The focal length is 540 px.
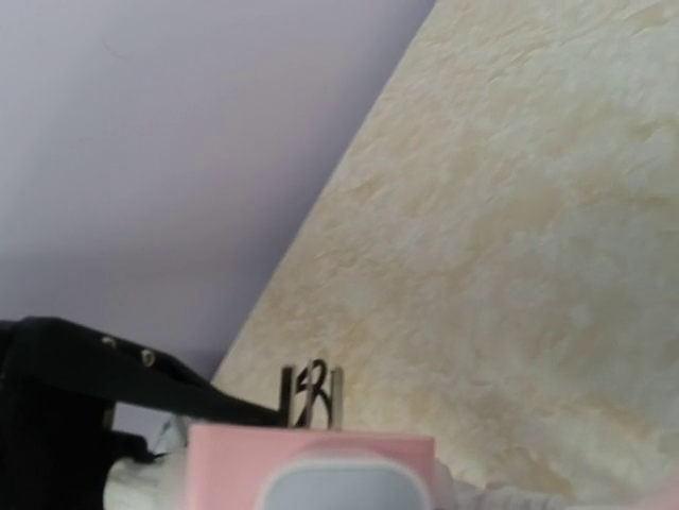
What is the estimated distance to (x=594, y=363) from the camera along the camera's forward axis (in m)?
0.295

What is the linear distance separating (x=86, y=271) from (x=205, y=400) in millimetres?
534

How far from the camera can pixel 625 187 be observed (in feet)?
1.070

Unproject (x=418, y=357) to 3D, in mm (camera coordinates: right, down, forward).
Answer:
(65, 79, 412)

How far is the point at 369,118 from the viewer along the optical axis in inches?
25.46

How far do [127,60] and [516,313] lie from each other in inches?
19.27

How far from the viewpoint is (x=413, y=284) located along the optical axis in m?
0.454

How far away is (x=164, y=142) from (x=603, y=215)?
0.482 meters

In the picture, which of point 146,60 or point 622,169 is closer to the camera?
point 622,169

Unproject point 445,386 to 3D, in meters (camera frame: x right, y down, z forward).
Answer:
(0.079, 0.094, 0.378)

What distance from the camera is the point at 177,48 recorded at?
58.7 cm

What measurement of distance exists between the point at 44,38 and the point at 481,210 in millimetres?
488

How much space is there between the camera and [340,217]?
0.598 metres

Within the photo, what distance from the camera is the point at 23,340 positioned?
0.525ft

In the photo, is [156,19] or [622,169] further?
[156,19]

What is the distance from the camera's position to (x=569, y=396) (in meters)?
0.299

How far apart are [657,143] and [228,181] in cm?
48.5

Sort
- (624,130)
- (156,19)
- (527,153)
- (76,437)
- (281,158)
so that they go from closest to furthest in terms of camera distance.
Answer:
1. (76,437)
2. (624,130)
3. (527,153)
4. (156,19)
5. (281,158)

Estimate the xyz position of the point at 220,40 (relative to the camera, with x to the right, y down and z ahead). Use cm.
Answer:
(-13.4, -25.2, 60.5)

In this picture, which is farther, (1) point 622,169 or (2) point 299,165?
(2) point 299,165

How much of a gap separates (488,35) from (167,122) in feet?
1.220

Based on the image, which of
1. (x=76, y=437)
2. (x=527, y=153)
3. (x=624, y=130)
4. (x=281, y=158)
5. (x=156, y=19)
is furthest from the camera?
(x=281, y=158)

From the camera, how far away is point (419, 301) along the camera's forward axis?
440 millimetres
